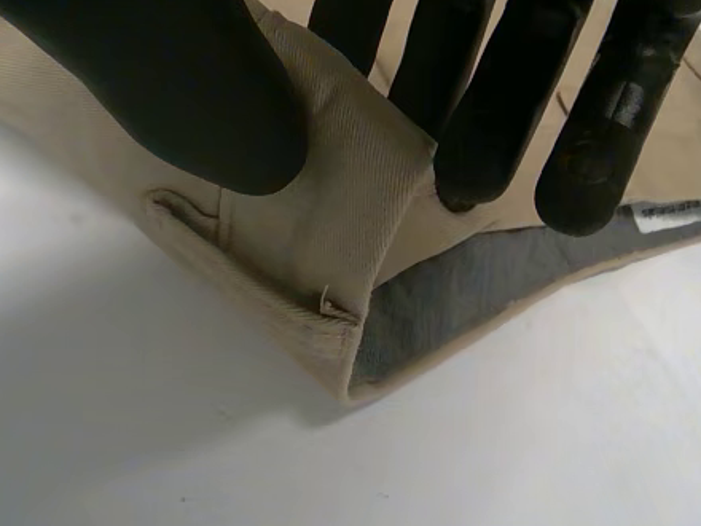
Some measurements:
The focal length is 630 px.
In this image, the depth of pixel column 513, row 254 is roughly 23 cm.
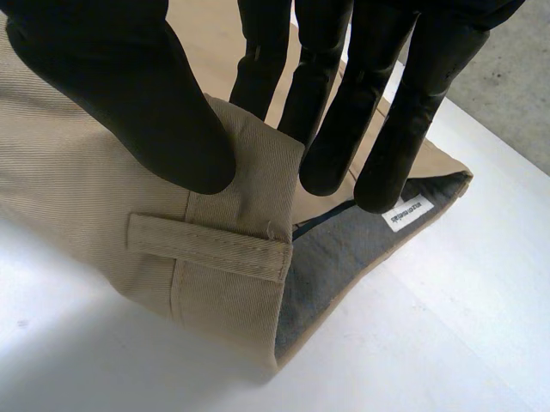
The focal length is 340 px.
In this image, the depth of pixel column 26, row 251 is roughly 14 cm.
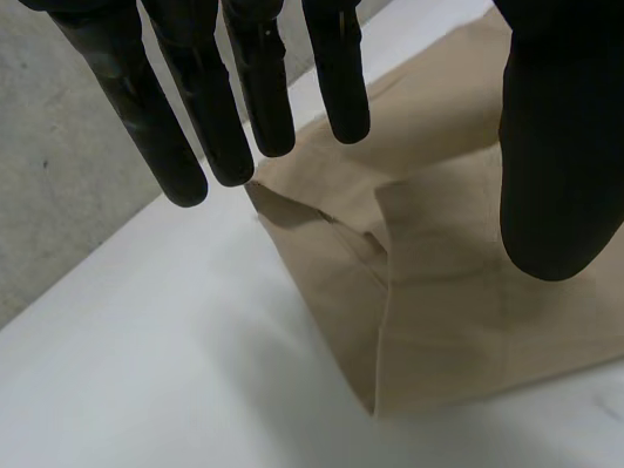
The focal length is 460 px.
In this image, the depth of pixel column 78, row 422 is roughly 31 cm.
